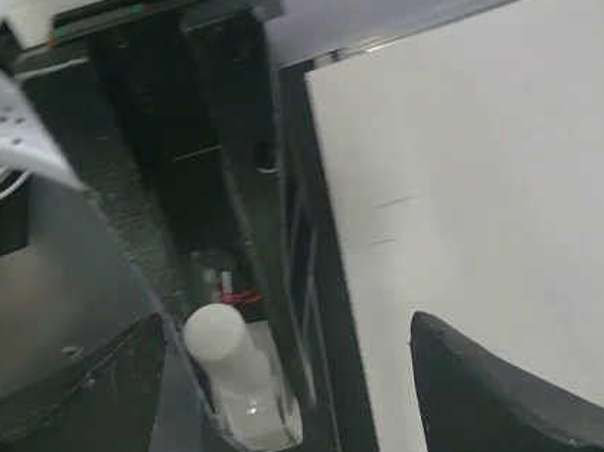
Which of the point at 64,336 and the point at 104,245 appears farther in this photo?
the point at 104,245

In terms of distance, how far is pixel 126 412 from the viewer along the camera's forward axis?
115 millimetres

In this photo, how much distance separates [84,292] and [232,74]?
21.39 inches

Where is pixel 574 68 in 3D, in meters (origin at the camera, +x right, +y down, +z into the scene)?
(0.276, -0.159, 0.582)

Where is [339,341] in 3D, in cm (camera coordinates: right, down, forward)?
(3.5, 11.0, 52.7)

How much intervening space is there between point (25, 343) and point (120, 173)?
55.7cm

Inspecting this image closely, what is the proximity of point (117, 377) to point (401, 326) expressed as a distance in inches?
16.92

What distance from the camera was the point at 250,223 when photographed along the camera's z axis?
0.169 meters

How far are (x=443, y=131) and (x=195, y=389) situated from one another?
0.365 m

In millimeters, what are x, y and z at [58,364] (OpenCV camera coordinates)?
(-267, 153, 602)

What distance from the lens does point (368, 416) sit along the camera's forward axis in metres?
0.487

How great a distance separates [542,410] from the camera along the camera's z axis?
0.271 ft

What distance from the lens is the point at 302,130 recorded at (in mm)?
658

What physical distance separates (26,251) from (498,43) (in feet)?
1.986

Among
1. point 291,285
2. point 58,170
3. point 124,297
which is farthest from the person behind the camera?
point 124,297

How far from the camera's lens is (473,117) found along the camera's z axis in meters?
0.593

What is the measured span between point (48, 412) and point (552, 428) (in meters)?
0.073

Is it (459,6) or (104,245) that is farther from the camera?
(459,6)

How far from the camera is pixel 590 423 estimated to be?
0.252 ft

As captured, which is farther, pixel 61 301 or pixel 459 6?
pixel 459 6

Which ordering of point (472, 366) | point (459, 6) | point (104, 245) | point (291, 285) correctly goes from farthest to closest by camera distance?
point (459, 6) → point (104, 245) → point (291, 285) → point (472, 366)

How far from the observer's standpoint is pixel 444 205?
1.827ft

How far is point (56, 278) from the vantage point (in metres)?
0.656
